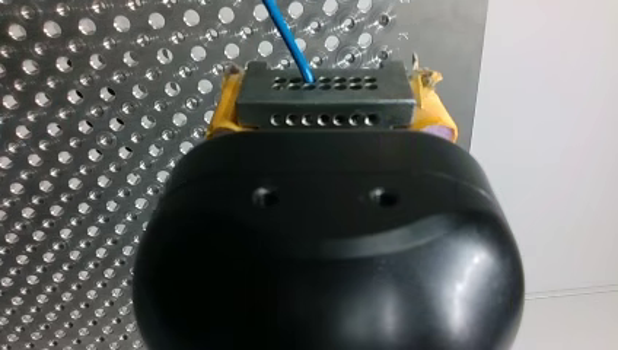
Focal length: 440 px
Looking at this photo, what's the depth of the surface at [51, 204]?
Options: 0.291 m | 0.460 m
0.291 m
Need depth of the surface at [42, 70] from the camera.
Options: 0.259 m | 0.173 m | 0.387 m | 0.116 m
0.259 m
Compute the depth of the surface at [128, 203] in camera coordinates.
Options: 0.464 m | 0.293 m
0.293 m
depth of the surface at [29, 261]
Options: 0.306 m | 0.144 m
0.306 m
